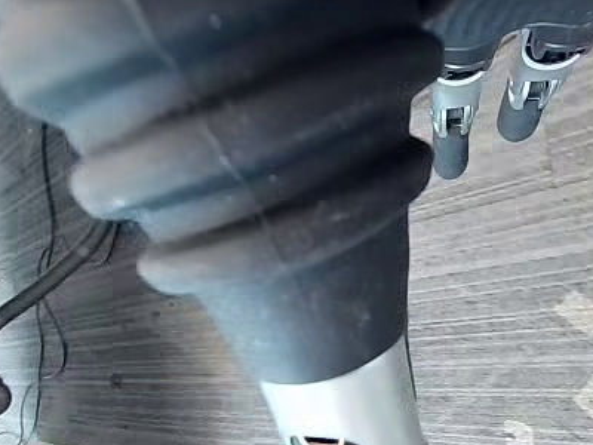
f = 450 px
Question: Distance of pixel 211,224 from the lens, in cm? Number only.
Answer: 5.2

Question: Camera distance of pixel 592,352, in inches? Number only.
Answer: 21.8

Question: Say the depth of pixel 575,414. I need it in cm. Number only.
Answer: 56.1

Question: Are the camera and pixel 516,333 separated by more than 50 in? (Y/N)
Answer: N

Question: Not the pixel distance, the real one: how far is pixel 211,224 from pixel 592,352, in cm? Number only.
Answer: 67.0

